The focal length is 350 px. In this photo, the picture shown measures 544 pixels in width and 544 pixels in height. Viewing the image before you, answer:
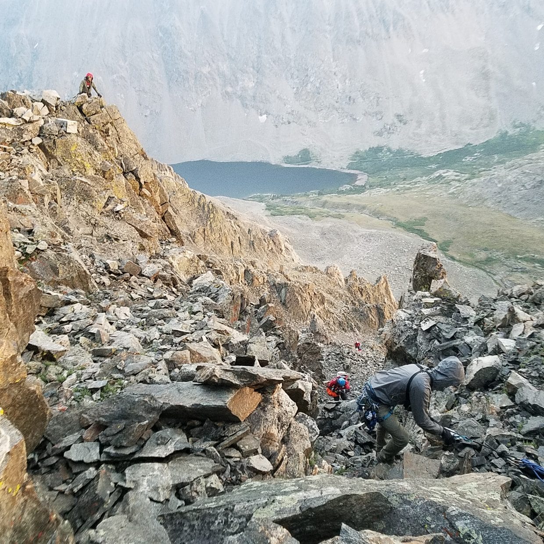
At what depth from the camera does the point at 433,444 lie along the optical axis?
7.06 m

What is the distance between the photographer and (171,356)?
276 inches

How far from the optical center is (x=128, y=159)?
1862cm

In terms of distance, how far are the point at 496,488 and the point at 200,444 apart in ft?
12.2

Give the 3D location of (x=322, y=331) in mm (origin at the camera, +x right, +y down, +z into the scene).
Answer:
(3751, 4439, 26406)

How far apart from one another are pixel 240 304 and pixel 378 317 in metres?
21.5

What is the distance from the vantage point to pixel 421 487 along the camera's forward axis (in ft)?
12.8

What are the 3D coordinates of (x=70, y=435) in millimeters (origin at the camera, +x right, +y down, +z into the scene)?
(-2504, 2040, 4402)

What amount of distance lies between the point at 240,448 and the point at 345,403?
892cm

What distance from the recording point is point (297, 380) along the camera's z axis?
24.1ft

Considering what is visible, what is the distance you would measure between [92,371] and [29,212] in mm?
7442

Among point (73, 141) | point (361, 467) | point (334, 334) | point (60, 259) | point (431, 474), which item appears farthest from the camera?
point (334, 334)

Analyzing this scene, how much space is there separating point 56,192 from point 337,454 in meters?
13.8

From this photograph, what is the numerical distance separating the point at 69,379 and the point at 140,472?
2604 mm

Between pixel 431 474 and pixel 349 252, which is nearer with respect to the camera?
pixel 431 474

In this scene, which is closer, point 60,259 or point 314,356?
point 60,259

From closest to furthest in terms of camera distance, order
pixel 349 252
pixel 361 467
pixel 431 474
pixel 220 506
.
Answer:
pixel 220 506
pixel 431 474
pixel 361 467
pixel 349 252

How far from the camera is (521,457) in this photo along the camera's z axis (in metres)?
5.83

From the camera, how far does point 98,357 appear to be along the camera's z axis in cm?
673

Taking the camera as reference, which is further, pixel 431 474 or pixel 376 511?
pixel 431 474

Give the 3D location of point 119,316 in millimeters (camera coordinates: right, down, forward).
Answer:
(-3919, 1159, 9117)

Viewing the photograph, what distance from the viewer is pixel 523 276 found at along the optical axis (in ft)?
179

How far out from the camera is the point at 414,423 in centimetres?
884
